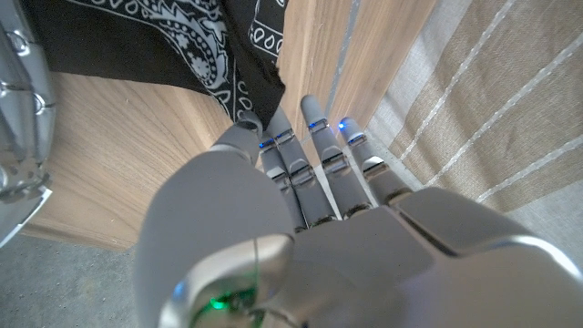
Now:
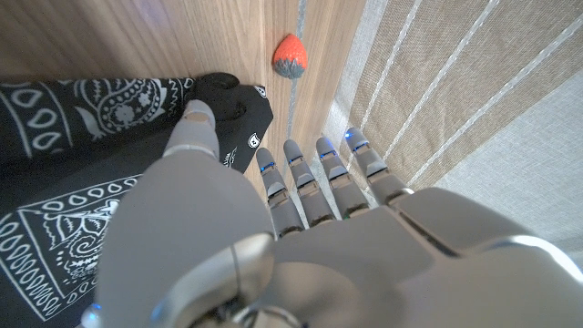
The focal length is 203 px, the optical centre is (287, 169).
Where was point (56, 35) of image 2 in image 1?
out of view
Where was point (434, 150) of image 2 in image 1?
out of view
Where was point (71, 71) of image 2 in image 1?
out of view
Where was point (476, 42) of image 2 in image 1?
out of view
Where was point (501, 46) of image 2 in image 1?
out of view
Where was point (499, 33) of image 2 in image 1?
out of view
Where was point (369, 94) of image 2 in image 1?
[489, 15]
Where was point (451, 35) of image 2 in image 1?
out of view
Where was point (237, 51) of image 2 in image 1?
out of view
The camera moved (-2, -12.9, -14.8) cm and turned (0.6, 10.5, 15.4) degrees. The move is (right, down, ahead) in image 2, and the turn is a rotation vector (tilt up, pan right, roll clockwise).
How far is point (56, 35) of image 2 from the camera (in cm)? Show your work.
Match in image 1: out of view, so can't triangulate
Estimated depth ≈ 9.7 cm
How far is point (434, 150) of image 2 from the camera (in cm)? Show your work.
Match in image 1: out of view, so can't triangulate
Estimated depth ≈ 54.8 cm
